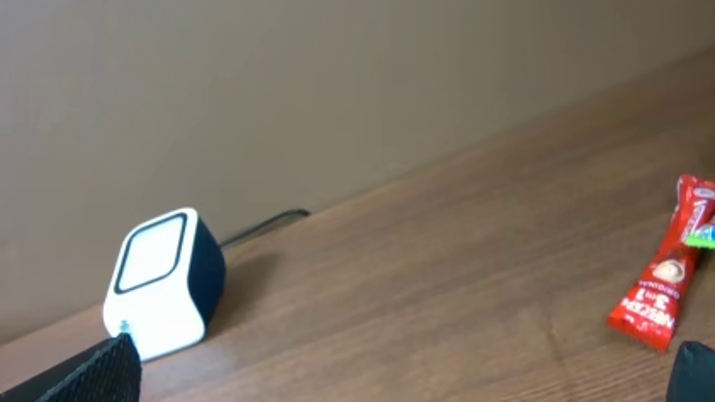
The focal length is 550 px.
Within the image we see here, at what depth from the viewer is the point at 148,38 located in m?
0.564

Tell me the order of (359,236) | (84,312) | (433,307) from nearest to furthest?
(433,307) < (359,236) < (84,312)

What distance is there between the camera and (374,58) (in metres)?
0.578

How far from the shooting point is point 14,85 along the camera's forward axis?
585 millimetres

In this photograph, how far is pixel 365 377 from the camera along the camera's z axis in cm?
38.8

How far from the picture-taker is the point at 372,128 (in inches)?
24.18

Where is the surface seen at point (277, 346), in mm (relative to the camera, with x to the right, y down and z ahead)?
(-63, 119, 466)

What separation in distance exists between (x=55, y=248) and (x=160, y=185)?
0.153 metres

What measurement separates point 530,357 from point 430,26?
36.0cm

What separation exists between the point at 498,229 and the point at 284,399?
0.215m

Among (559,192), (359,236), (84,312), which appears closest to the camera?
(559,192)

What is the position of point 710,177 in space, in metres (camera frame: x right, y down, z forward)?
(0.271, -0.018, 0.398)

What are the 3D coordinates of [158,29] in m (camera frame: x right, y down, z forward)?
(-0.198, -0.173, 0.560)

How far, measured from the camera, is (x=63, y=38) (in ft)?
1.846

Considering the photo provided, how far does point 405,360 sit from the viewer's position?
385mm

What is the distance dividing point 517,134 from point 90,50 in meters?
0.456

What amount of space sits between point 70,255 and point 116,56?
254mm

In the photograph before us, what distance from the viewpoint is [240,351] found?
1.584ft

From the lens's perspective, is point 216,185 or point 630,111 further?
point 216,185

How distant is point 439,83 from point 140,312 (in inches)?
14.54

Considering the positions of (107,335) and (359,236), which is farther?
(107,335)

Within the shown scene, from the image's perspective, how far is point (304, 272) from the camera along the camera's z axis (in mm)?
551

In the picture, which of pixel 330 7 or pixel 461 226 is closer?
pixel 461 226
